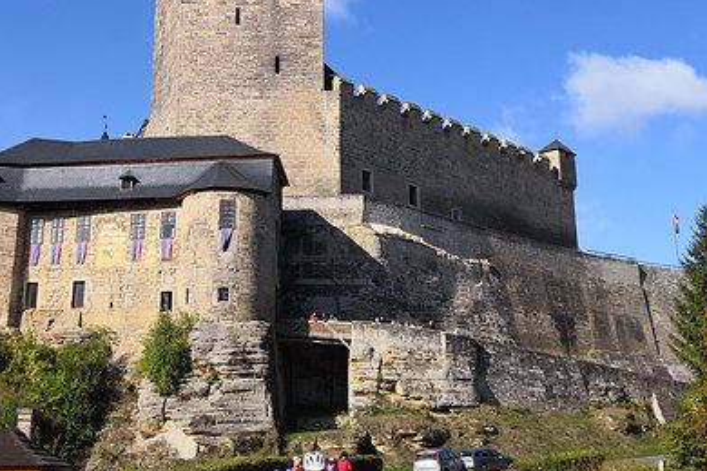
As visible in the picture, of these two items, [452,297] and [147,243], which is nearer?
[147,243]

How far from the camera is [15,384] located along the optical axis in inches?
1385

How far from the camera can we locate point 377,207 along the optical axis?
4770cm

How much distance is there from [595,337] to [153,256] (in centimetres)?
3034

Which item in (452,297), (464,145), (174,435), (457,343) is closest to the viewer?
(174,435)

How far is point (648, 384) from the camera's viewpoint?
4867cm

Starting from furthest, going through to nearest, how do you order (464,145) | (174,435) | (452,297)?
(464,145) → (452,297) → (174,435)

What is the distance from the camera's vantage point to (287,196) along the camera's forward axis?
155ft

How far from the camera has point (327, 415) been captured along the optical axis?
1521 inches

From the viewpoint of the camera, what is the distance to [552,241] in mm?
62511

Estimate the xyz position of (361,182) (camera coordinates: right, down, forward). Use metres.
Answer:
(0.41, -2.84, 50.60)

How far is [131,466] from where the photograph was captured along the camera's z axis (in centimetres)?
3176

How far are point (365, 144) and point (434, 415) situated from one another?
1841 cm

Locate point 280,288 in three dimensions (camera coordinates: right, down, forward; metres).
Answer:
(-3.39, 2.46, 43.72)

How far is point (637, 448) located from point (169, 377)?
1938cm

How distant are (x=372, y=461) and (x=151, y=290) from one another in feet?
43.3

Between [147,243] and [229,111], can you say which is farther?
[229,111]

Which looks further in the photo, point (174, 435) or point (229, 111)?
point (229, 111)

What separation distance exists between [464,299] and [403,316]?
5004 millimetres

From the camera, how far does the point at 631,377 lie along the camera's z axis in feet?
158

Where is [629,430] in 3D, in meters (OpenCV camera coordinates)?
(11.92, 8.45, 42.91)

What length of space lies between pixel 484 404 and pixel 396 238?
33.9 feet

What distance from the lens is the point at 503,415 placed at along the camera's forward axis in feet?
127
